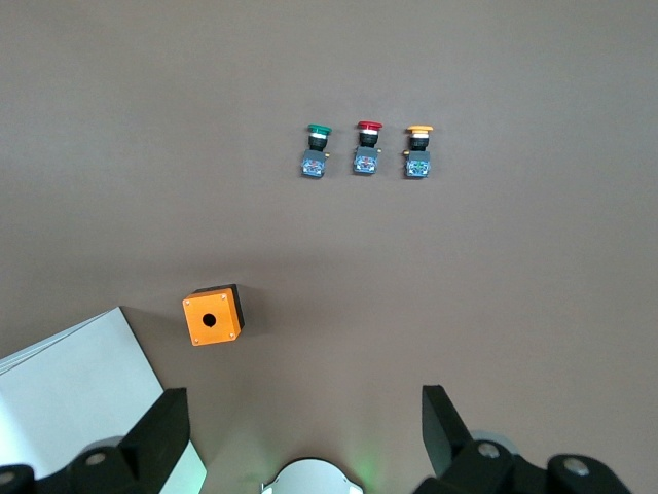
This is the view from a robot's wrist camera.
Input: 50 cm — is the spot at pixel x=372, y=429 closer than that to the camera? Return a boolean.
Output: False
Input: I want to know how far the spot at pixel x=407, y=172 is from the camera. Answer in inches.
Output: The depth is 24.8 in.
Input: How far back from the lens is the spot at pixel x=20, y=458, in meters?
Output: The spot at pixel x=20, y=458 sits about 0.415 m away.
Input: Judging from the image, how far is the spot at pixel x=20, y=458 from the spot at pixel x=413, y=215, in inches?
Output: About 23.2 in.
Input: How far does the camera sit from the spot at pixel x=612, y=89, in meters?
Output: I'd say 0.616 m.
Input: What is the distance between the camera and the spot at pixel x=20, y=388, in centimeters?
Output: I'd say 44.3 cm.
